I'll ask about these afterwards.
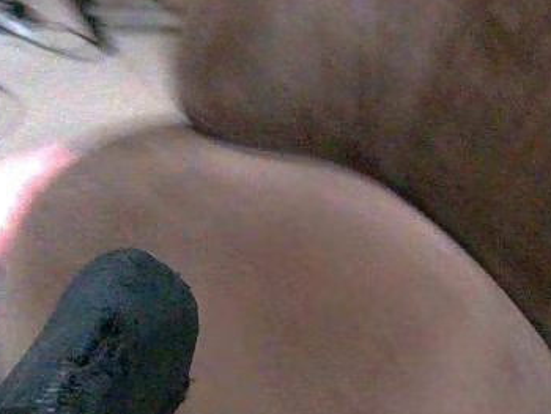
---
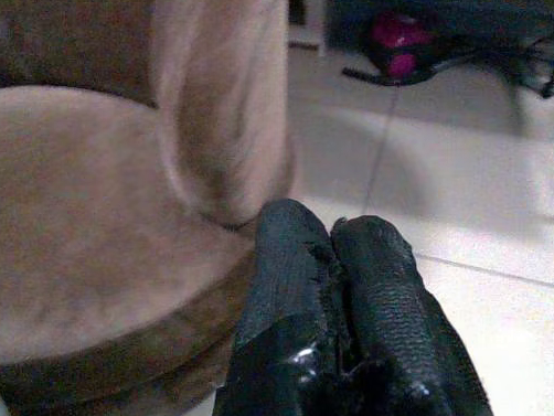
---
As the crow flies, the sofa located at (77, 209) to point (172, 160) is 15cm.
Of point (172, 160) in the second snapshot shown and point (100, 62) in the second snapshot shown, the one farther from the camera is point (100, 62) in the second snapshot shown.
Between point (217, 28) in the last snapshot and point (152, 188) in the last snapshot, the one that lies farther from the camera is point (152, 188) in the last snapshot.
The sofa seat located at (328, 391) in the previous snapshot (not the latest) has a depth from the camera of 53cm.
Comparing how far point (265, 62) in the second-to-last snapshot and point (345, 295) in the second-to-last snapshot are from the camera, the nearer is point (345, 295) in the second-to-last snapshot.
